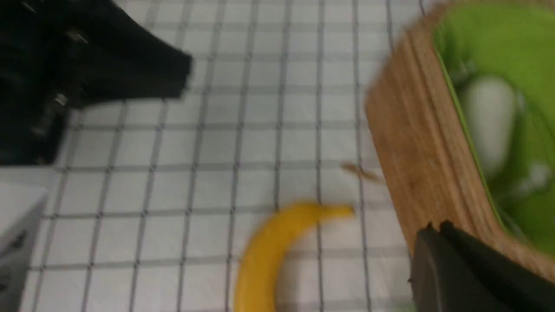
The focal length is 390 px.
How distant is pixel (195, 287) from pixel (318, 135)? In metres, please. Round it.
Somewhere around 0.18 metres.
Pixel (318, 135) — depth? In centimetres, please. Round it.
Depth: 39 centimetres.
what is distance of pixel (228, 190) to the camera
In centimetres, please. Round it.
36 centimetres, roughly.
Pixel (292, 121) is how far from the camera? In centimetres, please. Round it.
Looks like 40 centimetres.
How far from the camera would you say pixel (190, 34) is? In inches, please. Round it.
Approximately 17 inches.
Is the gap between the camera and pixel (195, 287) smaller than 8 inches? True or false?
False.
